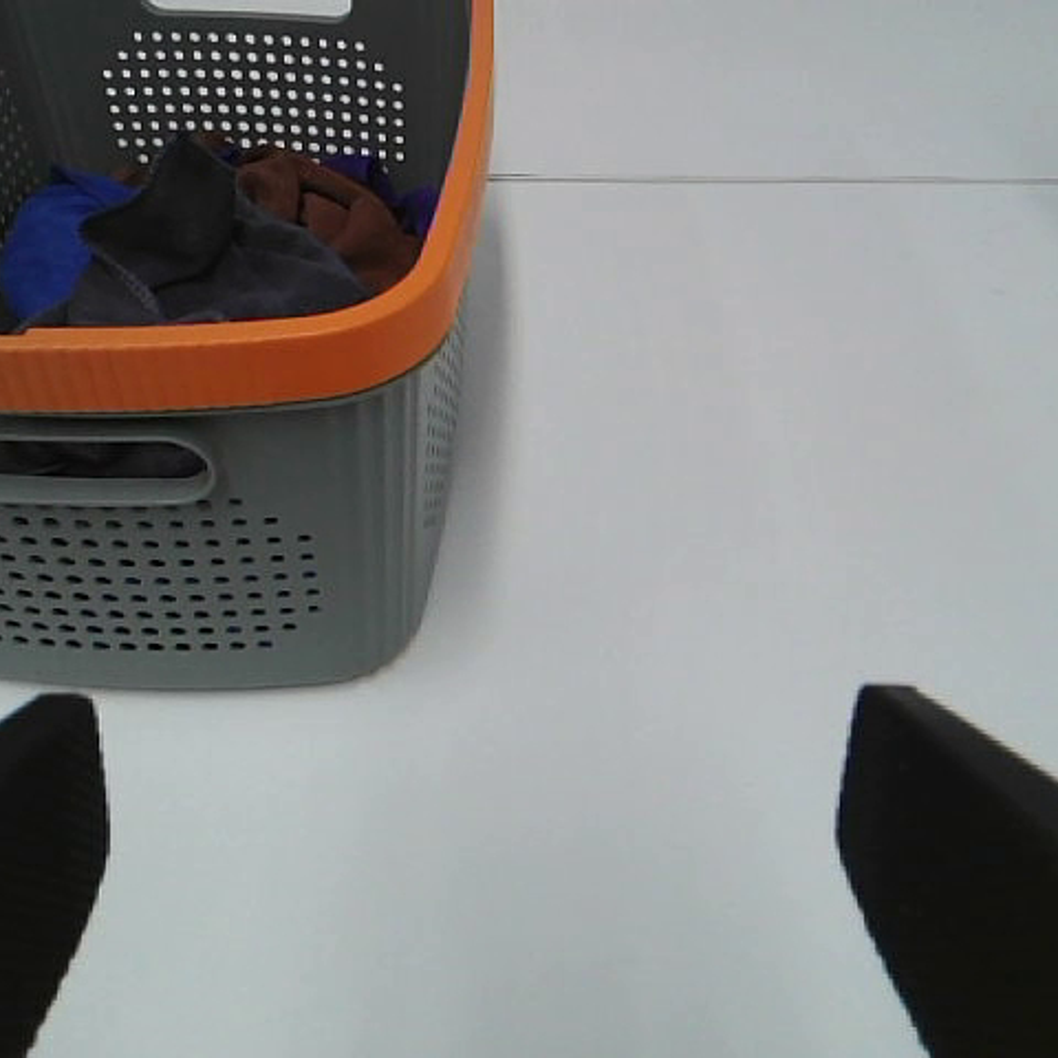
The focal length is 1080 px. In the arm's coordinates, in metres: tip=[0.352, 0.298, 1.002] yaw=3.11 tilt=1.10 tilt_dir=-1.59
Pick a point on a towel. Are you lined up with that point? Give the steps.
Towel: at (221, 250)
Where the gripper would land, going straight down: below the picture
Gap right in the picture ~ -0.117 m
Gap up in the picture ~ 0.364 m
Picture right, in the arm's axes = (cos(yaw), sin(yaw)) = (cos(3.11), sin(3.11)) = (-1.000, 0.032)
Picture up, in the arm's axes = (-sin(yaw), cos(yaw)) = (-0.032, -1.000)
Move = gap right * picture right + gap up * picture up = -0.117 * (-1.000, 0.032) + 0.364 * (-0.032, -1.000) = (0.105, -0.368) m
Goal = tip + move = (0.352, 0.298) + (0.105, -0.368) = (0.457, -0.070) m
Distance to move = sqrt(0.105**2 + (-0.368)**2) = 0.383 m
Lined up (within 0.02 m)? 0.383 >= 0.02, so no
